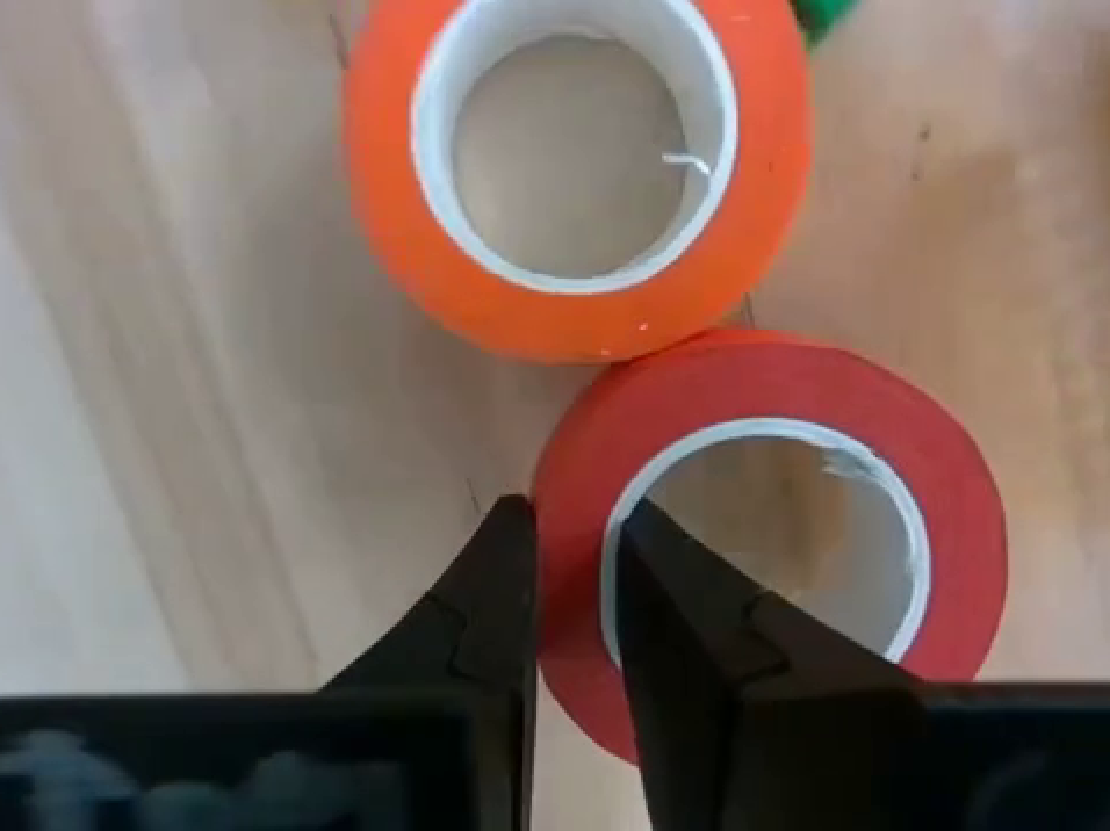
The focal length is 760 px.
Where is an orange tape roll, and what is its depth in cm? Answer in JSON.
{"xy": [716, 40], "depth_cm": 9.2}
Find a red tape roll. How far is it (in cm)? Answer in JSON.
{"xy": [737, 386], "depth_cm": 9.7}
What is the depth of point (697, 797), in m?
0.071
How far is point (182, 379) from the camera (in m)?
0.131
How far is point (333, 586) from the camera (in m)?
0.135
